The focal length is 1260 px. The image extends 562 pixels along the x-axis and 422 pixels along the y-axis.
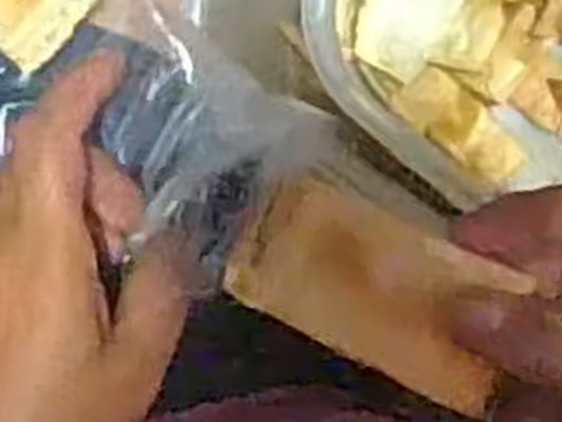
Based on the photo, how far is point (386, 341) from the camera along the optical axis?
1.212 feet

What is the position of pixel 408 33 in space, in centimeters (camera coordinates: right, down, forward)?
(6.6, -9.2, 65.7)

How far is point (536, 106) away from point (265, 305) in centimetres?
34.4

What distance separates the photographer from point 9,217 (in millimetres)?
357

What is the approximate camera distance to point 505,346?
1.131 ft

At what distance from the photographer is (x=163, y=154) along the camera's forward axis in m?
0.42

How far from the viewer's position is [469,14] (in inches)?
25.28

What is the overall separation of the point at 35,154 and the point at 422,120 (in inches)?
13.45

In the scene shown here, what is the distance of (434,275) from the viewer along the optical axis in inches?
14.79

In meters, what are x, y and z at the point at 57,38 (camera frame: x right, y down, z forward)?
(-0.077, -0.060, 0.434)

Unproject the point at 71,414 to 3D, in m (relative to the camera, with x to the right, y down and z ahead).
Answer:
(-0.061, 0.059, 0.363)

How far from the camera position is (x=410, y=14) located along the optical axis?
657 mm

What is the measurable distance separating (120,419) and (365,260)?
87mm

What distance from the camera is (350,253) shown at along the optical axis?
0.38 m

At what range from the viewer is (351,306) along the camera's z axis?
0.38 m

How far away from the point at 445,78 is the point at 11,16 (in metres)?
0.29
